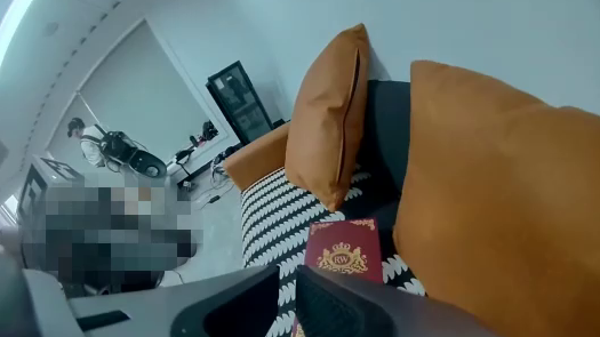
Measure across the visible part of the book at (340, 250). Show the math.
Real size ≈ 16.5 cm
Opposite edges: (306, 250), (380, 250)
Size in pixels = 380 - 306 = 74 px
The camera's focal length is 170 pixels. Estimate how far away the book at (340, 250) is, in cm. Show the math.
Depth = focal length · real size / size in pixels = 170 · 16.5 / 74 = 37.9 cm
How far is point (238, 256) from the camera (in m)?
1.068
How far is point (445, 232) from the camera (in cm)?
17.8
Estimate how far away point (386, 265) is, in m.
0.344
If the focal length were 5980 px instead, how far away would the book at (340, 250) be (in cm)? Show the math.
Depth = focal length · real size / size in pixels = 5980 · 16.5 / 74 = 1333.4 cm
